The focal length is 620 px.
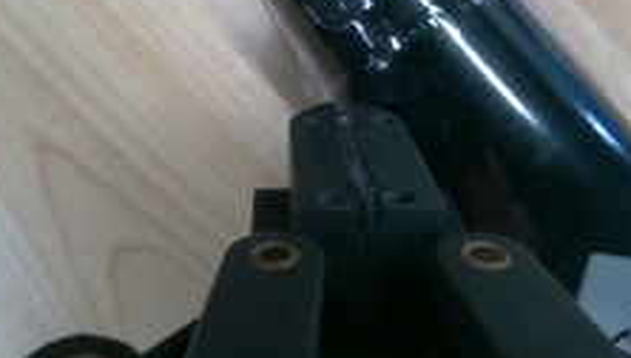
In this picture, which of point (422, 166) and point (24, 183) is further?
point (24, 183)

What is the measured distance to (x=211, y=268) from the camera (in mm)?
132

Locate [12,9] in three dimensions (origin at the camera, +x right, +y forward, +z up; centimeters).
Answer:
(-6.9, 13.4, 3.8)

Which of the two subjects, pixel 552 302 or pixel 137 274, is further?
pixel 137 274

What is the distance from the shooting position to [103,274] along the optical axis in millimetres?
132

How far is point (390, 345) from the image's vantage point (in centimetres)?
8.1

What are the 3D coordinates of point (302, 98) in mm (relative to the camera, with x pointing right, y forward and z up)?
(-3, 134, 18)

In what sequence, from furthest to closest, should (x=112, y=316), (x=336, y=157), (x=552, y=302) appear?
(x=112, y=316) > (x=336, y=157) > (x=552, y=302)

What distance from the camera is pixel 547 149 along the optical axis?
0.090 meters

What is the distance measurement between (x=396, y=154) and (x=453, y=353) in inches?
1.09

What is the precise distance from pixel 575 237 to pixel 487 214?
0.040 feet

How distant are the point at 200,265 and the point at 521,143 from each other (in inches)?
2.85

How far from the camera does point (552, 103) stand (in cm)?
9.0

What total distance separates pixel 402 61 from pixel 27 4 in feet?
0.300

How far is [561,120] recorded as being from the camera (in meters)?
0.090

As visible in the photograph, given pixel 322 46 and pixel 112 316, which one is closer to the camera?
pixel 322 46

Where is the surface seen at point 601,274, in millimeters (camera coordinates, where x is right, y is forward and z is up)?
(40, 90, -13)

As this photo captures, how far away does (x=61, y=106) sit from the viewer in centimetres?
13.3

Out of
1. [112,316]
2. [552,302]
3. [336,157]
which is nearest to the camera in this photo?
[552,302]

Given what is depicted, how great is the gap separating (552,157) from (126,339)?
0.092 meters

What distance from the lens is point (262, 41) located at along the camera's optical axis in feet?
0.439

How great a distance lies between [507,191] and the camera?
3.63 inches

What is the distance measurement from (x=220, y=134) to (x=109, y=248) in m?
0.034
